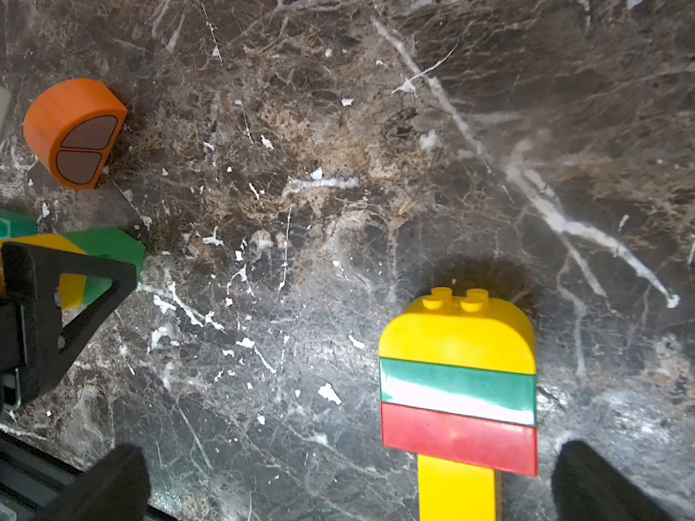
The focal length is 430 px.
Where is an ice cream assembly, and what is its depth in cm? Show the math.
Pixel: (459, 404)
Endpoints: (390, 448), (537, 444)
Size in the image = √((537 − 390)² + (448 − 444)²) = 147 px
Actual size ≈ 6.1 cm
Distance from the camera = focal length × actual size ÷ size in the image = 430 × 6.1 ÷ 147 = 17.8 cm
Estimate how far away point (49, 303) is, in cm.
19.8
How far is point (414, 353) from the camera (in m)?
0.180
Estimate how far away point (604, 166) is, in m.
0.173
